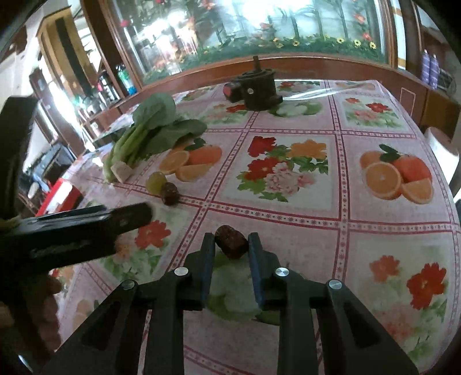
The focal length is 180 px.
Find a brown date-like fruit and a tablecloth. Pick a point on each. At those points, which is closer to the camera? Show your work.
Brown date-like fruit: pixel (231, 241), depth ≈ 11.9 cm
Tablecloth: pixel (374, 230), depth ≈ 9.5 cm
Depths: 9.5 < 11.9
Answer: tablecloth
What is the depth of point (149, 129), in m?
0.27
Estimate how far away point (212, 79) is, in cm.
96.0
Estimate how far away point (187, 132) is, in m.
0.24
